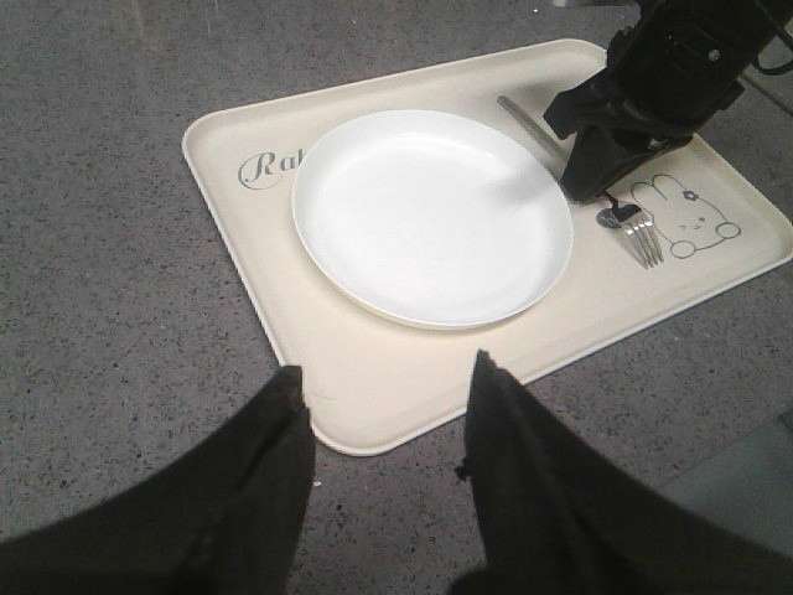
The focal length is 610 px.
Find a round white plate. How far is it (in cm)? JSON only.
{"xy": [436, 222], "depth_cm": 40.2}
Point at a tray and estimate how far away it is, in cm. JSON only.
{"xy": [387, 381], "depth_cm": 33.3}
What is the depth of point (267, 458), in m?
0.087
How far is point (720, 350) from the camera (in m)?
0.376
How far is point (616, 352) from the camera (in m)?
0.365
